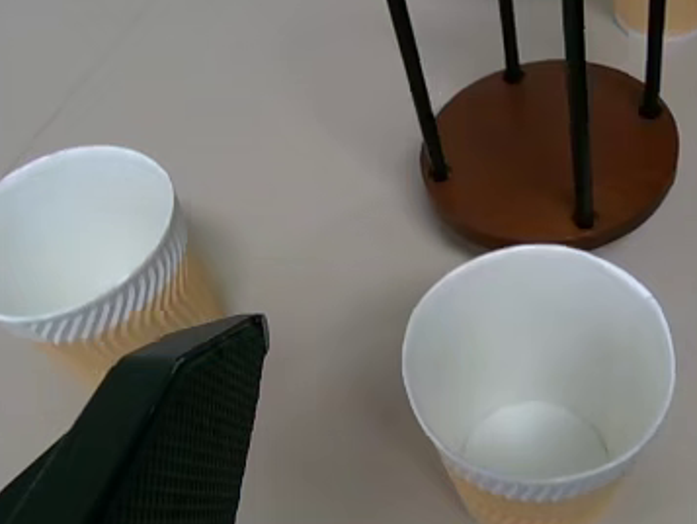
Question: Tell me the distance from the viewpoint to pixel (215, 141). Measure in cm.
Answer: That's 39.9 centimeters.

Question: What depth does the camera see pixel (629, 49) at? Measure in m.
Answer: 0.374 meters.

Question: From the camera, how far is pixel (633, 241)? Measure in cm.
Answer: That's 31.2 centimeters.

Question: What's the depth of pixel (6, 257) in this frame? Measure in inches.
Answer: 10.9 inches.

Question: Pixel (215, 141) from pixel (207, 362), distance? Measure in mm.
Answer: roughly 326 millimeters

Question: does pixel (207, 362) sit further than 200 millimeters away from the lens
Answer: No.

